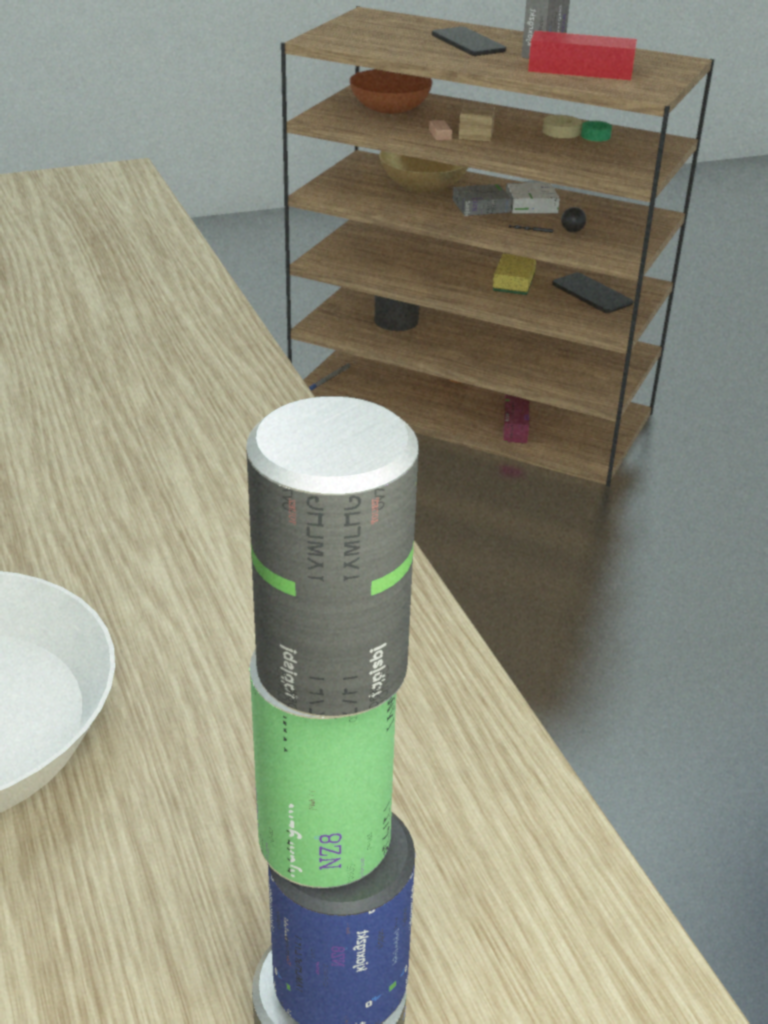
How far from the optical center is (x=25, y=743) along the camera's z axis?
866 millimetres

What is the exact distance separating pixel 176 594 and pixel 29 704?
0.158 m

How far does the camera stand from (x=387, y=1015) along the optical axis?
0.662m

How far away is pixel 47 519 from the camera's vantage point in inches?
42.73

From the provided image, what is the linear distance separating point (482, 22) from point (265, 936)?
285.2 cm

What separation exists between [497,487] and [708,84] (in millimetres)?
763

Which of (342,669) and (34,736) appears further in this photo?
(34,736)

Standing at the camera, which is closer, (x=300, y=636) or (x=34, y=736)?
(x=300, y=636)

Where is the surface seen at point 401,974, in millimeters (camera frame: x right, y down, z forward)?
(9, 242, 655)

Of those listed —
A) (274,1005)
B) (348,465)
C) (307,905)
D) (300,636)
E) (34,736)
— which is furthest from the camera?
(34,736)

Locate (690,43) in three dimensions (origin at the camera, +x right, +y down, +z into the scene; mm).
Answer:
(831, -1270, 3389)

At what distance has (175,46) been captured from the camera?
294.1 cm

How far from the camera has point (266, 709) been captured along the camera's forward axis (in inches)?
21.40

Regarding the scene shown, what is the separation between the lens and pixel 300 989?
0.641 meters

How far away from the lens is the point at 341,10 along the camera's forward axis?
3.024m

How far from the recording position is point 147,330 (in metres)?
1.374

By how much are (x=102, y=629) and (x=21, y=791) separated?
138 mm

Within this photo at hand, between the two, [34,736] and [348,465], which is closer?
[348,465]

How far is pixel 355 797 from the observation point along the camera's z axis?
56.7 centimetres

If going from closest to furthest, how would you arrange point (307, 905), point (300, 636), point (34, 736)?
point (300, 636) < point (307, 905) < point (34, 736)

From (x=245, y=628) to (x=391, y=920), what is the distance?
0.393 m

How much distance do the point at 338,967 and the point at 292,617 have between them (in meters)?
0.224

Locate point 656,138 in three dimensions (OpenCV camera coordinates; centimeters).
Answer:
(46.5, -63.7, 213.2)
